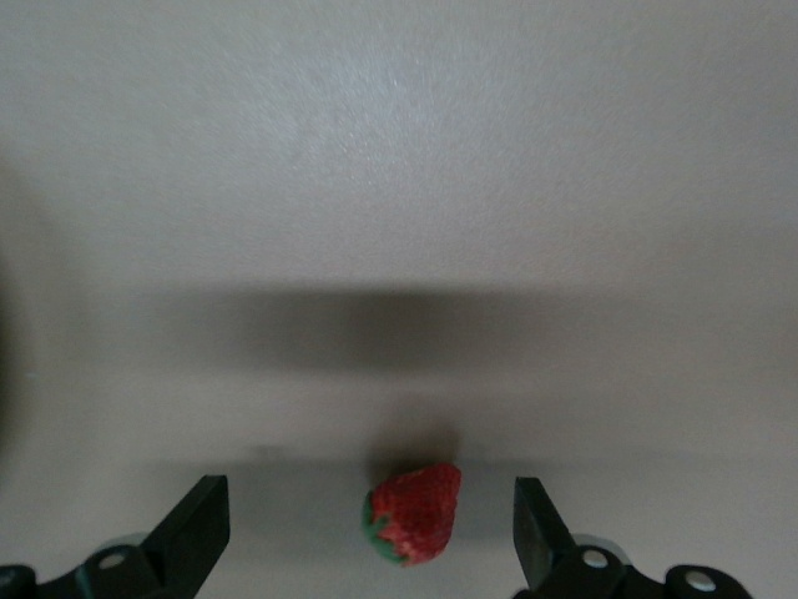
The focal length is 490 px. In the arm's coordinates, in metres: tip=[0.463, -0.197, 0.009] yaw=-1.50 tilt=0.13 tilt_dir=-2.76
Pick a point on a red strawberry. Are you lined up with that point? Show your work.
Red strawberry: pixel (408, 512)
Going straight down, the gripper lands at: (372, 487)
Offset right in the image ≈ 0.011 m
Offset up in the image ≈ 0.000 m
Image right, in the arm's axes = (cos(yaw), sin(yaw)) = (cos(-1.50), sin(-1.50)) = (0.071, -0.997)
Image up, in the arm's axes = (-sin(yaw), cos(yaw)) = (0.997, 0.071)
Move = offset right × image right + offset up × image up = 0.011 × (0.071, -0.997) + 0.000 × (0.997, 0.071) = (0.001, -0.011) m
New position = tip + move = (0.463, -0.197) + (0.001, -0.011) = (0.464, -0.208) m
Length of the move = √(0.001² + (-0.011)²) = 0.011 m
Lined up (within 0.02 m)? 0.011 < 0.02, so yes
